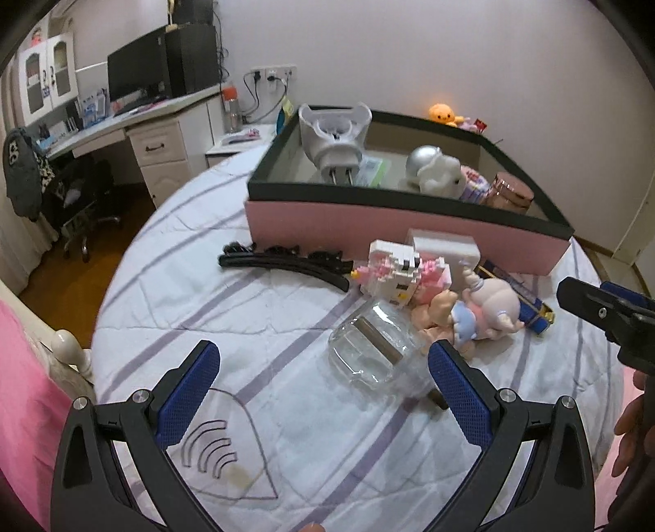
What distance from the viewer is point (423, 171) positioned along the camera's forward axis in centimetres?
21.1

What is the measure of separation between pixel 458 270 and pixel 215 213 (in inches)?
8.07

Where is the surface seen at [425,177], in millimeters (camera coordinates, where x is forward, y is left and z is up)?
(211, -97, 86)

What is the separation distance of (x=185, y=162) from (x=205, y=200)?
35.08 inches

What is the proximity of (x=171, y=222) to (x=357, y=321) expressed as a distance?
19.1cm

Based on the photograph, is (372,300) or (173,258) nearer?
(372,300)

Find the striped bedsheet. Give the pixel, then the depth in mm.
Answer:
(254,327), 141 mm

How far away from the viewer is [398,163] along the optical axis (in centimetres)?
29.8

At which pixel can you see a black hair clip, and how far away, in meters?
(283,264), 0.170 meters

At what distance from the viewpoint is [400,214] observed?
15.2 cm

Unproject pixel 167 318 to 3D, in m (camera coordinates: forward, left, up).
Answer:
(0.139, 0.100, -0.032)

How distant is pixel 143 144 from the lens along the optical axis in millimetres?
797

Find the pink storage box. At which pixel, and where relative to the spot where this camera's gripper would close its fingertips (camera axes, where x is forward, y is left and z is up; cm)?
(401,223), offset (2.6, -5.2, 6.4)

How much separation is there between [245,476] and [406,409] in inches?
3.44

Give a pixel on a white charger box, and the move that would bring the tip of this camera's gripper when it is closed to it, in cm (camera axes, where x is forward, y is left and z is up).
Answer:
(446, 250), offset (1.4, -7.9, 4.7)

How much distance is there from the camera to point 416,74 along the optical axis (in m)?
0.94

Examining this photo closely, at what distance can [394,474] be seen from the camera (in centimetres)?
8.7

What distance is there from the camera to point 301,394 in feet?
0.38

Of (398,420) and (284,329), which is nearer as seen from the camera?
(398,420)

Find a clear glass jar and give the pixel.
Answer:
[375,352]

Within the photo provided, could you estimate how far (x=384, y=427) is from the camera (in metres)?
0.10

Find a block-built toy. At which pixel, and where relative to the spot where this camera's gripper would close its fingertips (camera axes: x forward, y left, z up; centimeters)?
(399, 272), offset (-0.2, -4.1, 3.3)

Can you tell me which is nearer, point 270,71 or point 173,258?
point 173,258
